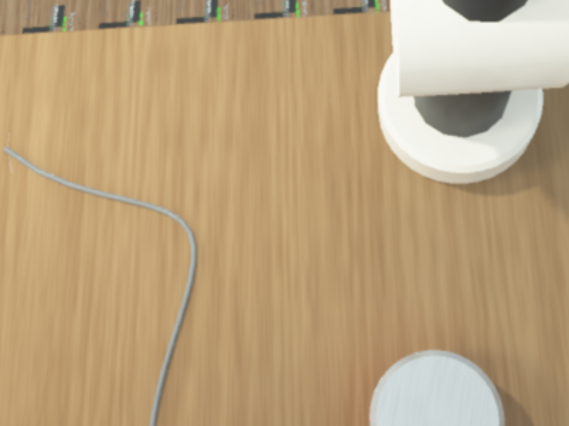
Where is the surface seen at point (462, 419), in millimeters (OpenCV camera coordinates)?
(112, 129, 542)

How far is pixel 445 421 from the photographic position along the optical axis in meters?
0.54

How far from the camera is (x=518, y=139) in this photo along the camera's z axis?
0.58 meters

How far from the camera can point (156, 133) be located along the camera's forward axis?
0.65 meters

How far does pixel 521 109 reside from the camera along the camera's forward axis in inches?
23.11

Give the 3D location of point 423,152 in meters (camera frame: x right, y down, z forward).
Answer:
(0.097, -0.043, 0.587)

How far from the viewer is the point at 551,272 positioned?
59.2cm

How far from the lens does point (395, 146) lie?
606mm

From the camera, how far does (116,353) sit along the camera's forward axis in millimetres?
613

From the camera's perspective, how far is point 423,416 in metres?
0.55

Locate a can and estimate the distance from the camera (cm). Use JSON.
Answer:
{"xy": [436, 421], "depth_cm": 54.3}
